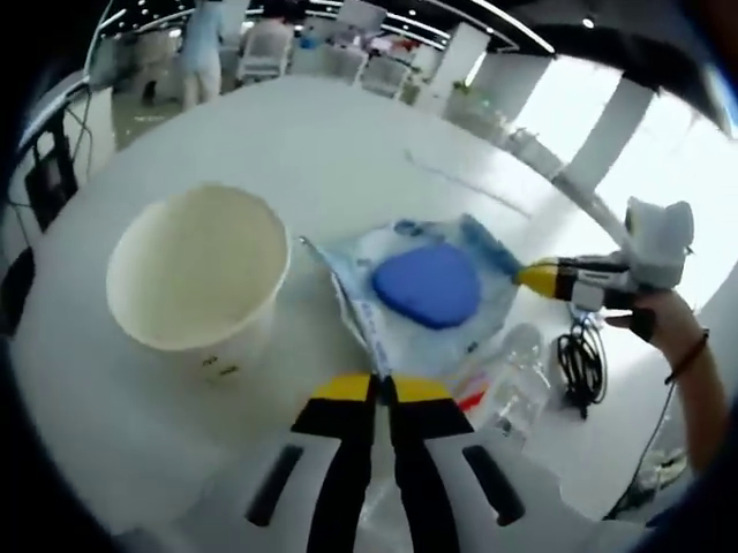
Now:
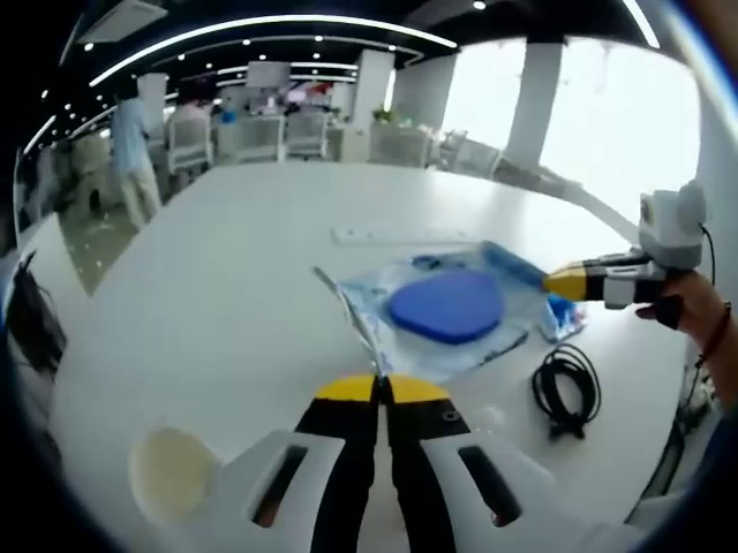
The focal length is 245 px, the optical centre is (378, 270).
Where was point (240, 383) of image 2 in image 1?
[292, 226]
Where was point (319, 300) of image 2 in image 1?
[389, 191]
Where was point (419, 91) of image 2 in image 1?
[503, 80]
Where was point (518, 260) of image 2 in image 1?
moved
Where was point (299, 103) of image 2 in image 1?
[381, 51]
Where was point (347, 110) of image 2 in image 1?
[428, 72]
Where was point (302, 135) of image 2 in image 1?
[379, 79]
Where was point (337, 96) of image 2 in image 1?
[421, 57]
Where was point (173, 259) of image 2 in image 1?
[244, 123]
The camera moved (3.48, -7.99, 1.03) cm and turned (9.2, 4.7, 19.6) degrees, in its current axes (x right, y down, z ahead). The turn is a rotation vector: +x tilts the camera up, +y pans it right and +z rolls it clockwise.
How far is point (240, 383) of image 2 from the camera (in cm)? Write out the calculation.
In image 1: (292, 226)
Lens distortion: too large to triangulate
Depth by eye ≈ 17.9 cm
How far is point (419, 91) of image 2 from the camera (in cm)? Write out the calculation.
In image 1: (503, 80)
Lens distortion: too large to triangulate
Depth by eye ≈ 409.9 cm
